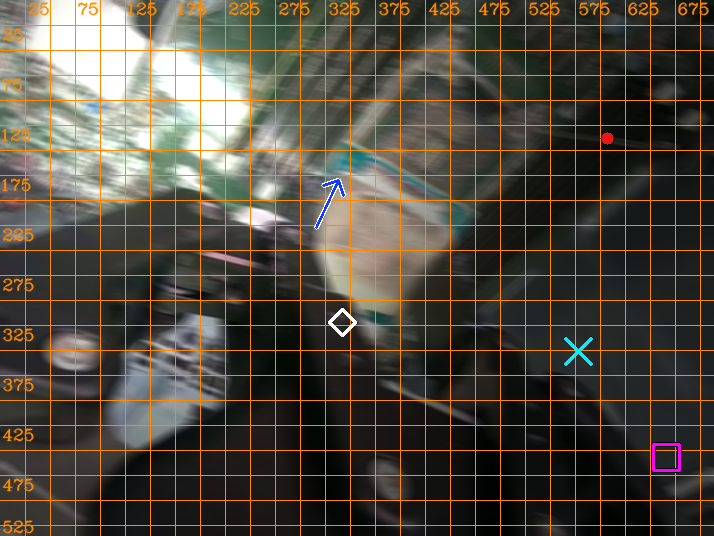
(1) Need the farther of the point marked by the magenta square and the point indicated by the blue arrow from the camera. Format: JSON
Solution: {"result": "point marked by the magenta square"}
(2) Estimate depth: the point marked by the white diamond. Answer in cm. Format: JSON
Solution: {"result_cm": 8.7}
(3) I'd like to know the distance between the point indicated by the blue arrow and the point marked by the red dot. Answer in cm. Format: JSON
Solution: {"result_cm": 17.2}
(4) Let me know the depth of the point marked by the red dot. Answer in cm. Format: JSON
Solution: {"result_cm": 24.2}
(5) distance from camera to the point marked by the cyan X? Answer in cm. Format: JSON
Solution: {"result_cm": 22.8}
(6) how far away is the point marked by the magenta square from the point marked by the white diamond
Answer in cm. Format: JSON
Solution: {"result_cm": 14.7}
